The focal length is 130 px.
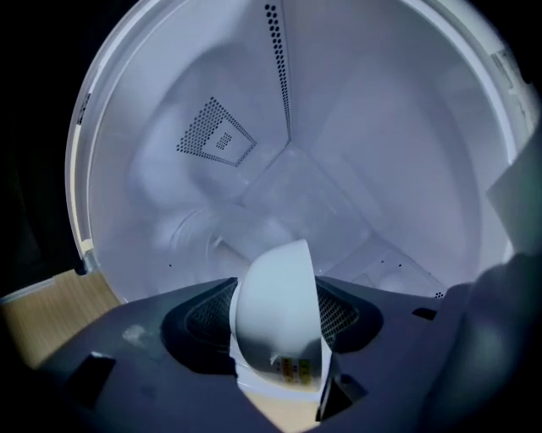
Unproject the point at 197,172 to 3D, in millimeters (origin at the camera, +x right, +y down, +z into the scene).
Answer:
(-85, -48, 129)

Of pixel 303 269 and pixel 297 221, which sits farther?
pixel 297 221

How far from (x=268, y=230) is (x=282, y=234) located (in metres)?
0.03

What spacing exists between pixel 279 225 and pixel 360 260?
190 millimetres

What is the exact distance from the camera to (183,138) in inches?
3.34

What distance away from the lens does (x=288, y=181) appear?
25.9 centimetres

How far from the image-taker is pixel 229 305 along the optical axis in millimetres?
78

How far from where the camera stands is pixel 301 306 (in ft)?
0.20

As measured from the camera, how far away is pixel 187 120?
74mm

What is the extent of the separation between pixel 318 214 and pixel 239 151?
19.8 centimetres

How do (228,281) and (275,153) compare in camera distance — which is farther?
(275,153)

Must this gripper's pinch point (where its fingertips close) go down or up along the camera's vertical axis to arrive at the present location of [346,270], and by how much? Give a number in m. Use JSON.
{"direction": "down", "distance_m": 0.065}

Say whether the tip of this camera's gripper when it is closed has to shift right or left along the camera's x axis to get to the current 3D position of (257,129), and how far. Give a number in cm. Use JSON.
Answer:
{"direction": "left", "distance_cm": 2.9}

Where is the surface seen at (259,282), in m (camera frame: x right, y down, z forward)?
(-0.008, 0.041, 0.071)

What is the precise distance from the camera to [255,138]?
0.16 metres

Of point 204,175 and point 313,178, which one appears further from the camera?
point 313,178

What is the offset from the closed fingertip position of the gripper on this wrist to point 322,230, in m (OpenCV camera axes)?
(0.102, -0.018, 0.167)

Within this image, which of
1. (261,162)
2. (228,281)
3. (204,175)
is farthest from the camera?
(261,162)

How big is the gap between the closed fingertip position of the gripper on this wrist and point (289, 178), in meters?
0.20

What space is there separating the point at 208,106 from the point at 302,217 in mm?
249

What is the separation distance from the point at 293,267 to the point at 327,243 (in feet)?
0.78

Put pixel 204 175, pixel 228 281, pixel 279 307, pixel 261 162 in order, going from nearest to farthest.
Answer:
pixel 279 307 < pixel 228 281 < pixel 204 175 < pixel 261 162

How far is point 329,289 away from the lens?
6.6 centimetres

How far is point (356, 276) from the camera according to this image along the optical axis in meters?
0.20

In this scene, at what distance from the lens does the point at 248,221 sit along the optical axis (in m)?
0.24

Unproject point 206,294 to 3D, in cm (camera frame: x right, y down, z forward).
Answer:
(-3.8, 4.5, 6.0)
